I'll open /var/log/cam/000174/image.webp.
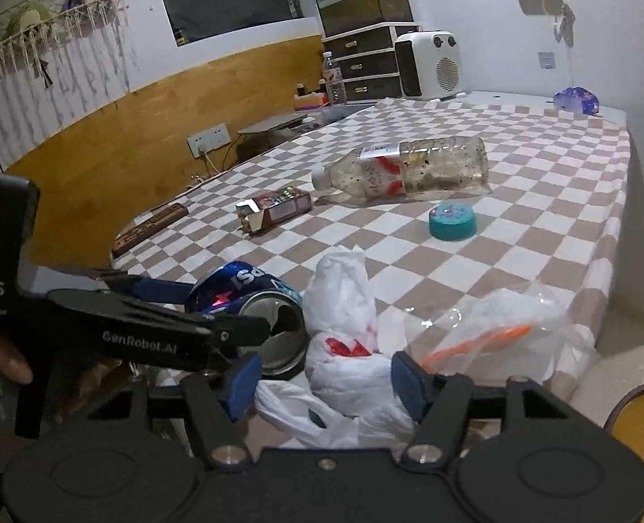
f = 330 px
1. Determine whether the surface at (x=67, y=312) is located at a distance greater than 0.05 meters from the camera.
yes
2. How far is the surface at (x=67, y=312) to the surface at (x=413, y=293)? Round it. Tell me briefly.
~0.24 meters
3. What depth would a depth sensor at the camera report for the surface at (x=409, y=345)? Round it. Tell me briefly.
Depth: 0.22 meters.
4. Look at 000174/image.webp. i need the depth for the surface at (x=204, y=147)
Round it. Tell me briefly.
Depth: 1.25 meters.
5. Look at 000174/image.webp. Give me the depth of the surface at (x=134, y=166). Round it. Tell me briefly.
About 1.09 meters from the camera.
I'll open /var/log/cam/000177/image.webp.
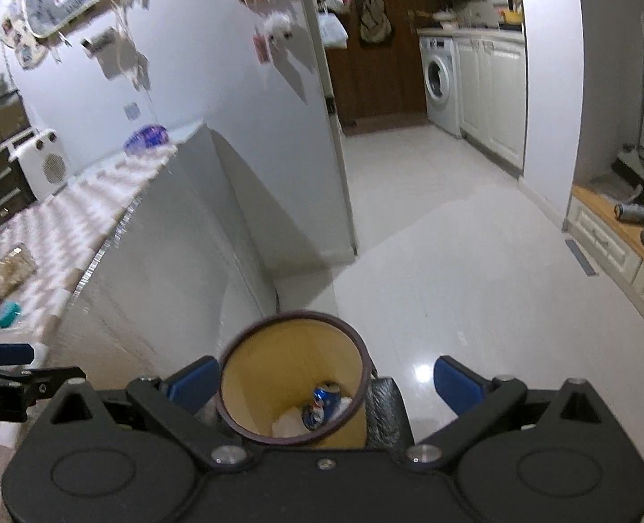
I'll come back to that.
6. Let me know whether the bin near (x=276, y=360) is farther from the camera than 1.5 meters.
no
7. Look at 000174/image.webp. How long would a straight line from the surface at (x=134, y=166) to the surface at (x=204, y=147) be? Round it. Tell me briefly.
Just about 0.30 meters.
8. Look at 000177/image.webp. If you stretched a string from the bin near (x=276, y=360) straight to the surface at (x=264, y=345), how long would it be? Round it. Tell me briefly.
roughly 0.05 meters
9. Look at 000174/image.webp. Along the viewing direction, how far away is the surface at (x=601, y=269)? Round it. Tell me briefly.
Roughly 0.20 meters.
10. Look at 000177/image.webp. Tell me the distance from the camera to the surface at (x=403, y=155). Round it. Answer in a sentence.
I'd estimate 2.32 meters.
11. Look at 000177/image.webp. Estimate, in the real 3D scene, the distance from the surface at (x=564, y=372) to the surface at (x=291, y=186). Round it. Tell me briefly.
1.21 meters
